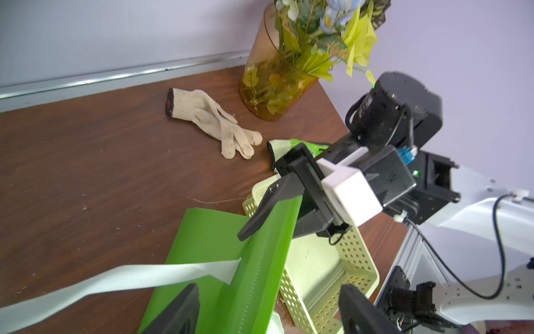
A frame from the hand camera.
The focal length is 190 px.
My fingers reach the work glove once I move 11.5 cm left, 0.8 cm up and 35.9 cm forward.
